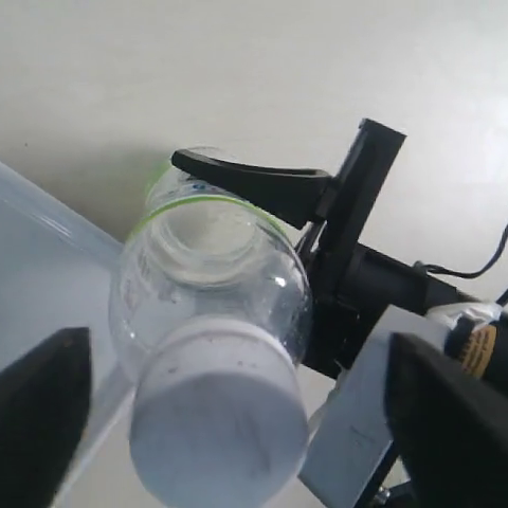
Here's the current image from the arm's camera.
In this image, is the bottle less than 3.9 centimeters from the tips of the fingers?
Yes

